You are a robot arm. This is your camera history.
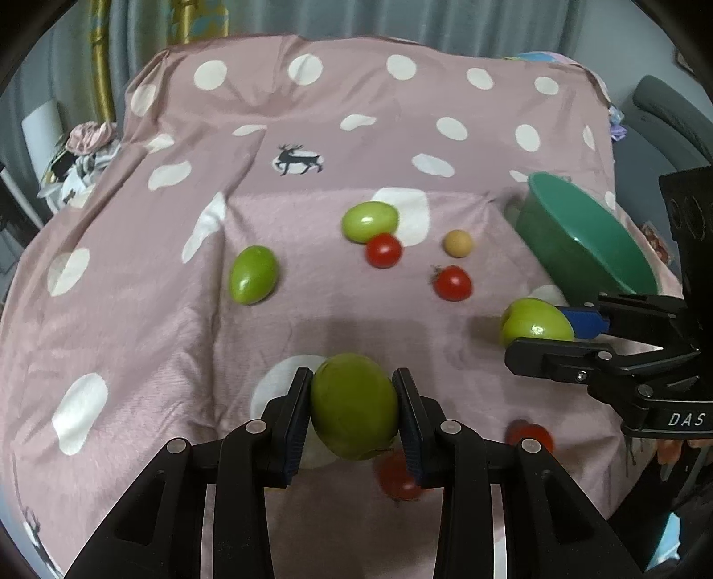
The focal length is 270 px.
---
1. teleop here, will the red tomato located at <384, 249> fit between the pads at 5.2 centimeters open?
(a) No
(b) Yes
(b)
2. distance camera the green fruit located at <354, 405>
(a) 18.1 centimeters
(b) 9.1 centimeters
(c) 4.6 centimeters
(b)
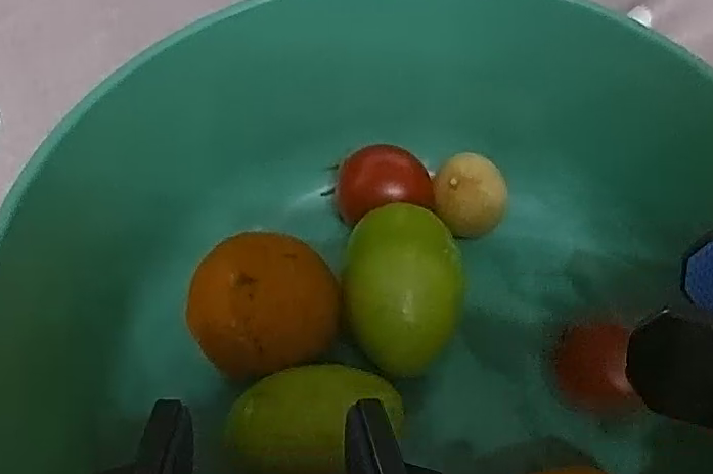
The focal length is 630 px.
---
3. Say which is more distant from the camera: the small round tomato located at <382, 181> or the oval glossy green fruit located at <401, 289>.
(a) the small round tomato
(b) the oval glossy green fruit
(a)
